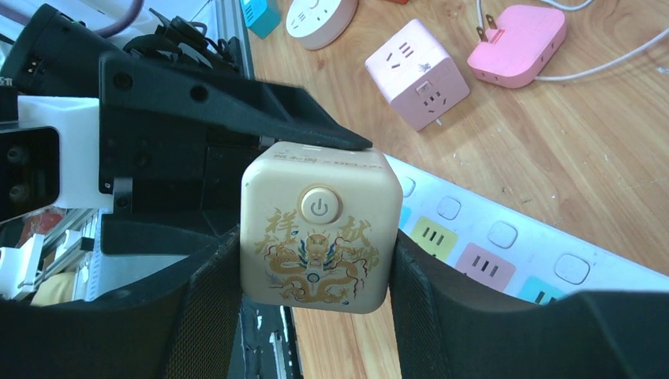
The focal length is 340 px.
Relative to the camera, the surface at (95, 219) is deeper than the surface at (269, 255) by 25.0 inches.
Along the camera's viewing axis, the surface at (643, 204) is 8.3 inches out.
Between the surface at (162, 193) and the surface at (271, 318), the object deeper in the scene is the surface at (271, 318).
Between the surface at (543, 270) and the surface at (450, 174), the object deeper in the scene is the surface at (450, 174).
